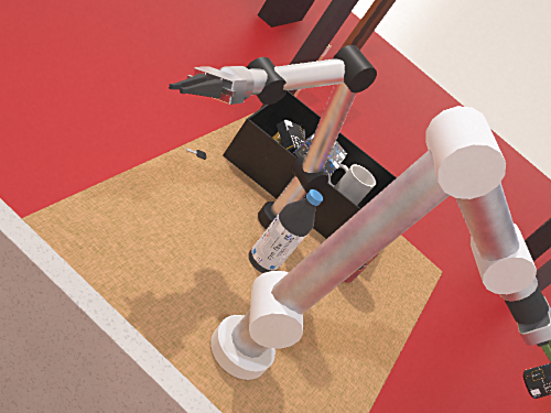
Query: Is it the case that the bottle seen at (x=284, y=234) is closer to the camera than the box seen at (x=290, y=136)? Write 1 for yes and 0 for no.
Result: 1
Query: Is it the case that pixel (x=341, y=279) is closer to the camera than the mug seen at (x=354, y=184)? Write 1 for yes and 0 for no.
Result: 1
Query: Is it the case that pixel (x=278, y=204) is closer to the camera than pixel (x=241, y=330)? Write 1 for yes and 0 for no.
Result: 0
